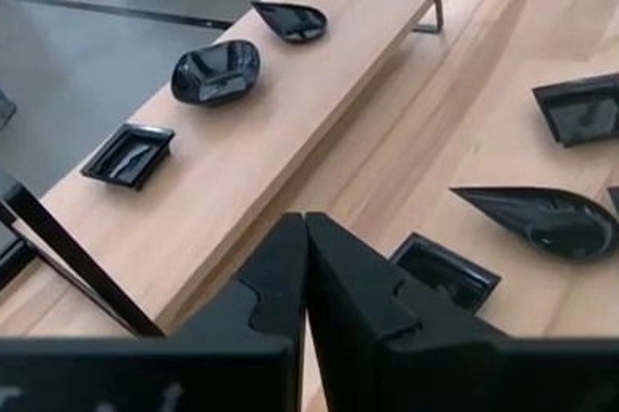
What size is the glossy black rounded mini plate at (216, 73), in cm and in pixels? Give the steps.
True size ≈ 9.1 cm
Edges: (171, 88), (261, 62)
Size in pixels = √((261 - 171)² + (88 - 62)²) = 94 px
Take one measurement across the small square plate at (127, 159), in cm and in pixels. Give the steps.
True size ≈ 6.3 cm
Edges: (108, 183), (154, 127)
Size in pixels = √((154 - 108)² + (183 - 127)²) = 72 px
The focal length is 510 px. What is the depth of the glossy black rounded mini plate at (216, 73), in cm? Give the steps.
Depth = focal length × true size / size in pixels = 510 × 9.1 / 94 = 49.4 cm
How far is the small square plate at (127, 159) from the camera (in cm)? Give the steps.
Depth = focal length × true size / size in pixels = 510 × 6.3 / 72 = 44.6 cm
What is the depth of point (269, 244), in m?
0.088
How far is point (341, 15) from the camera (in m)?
0.517
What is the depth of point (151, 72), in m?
2.472
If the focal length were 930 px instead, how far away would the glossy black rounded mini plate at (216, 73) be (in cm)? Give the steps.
Depth = focal length × true size / size in pixels = 930 × 9.1 / 94 = 90.0 cm
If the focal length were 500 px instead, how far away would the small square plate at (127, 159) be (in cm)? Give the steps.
Depth = focal length × true size / size in pixels = 500 × 6.3 / 72 = 43.8 cm
